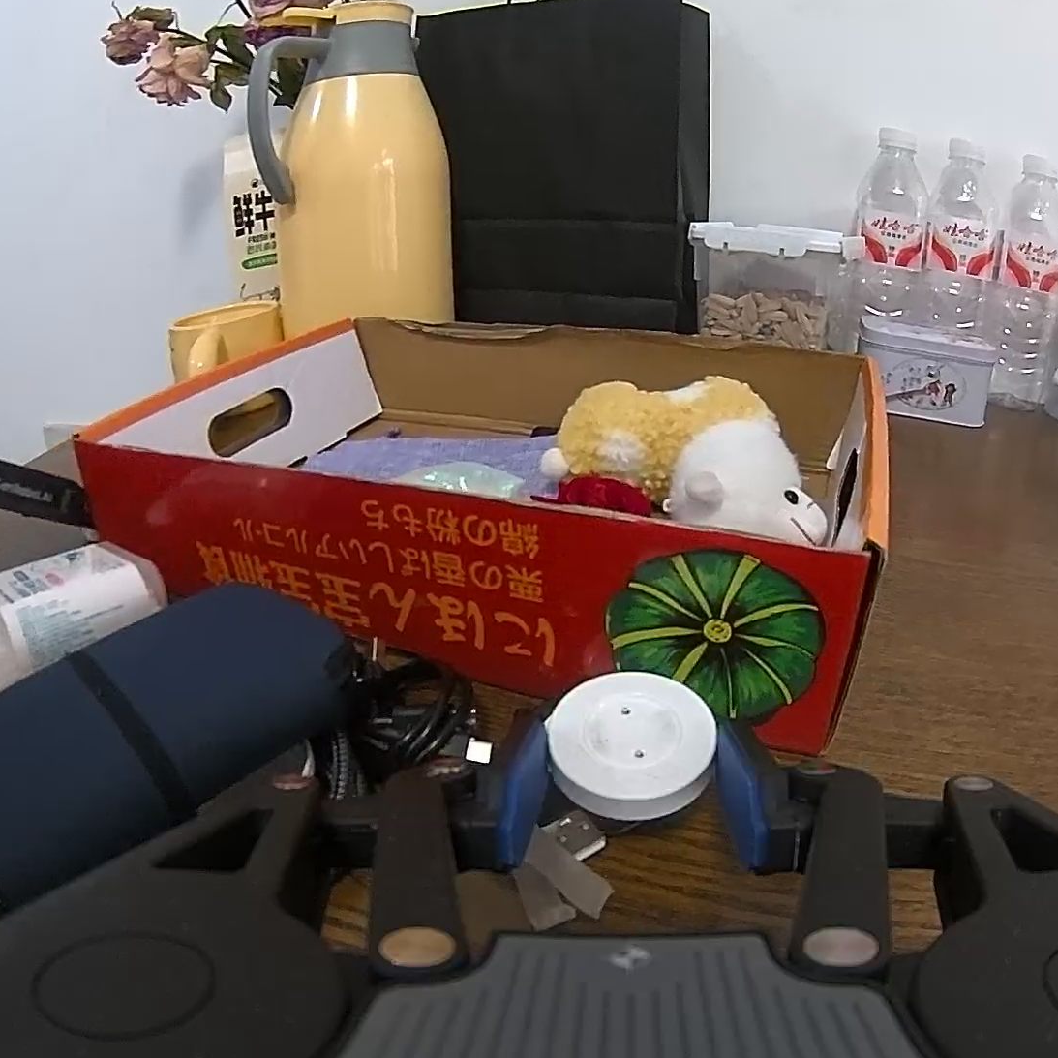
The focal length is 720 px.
A list sorted from nearest to farthest from the camera puts the yellow-and-white plush toy before the white round disc. Is that order correct or wrong? Format: JSON

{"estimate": "wrong"}

If the yellow-and-white plush toy swapped spots with whatever lies at the centre of the frame, would the yellow-and-white plush toy head right or left? Format: JSON

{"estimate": "left"}

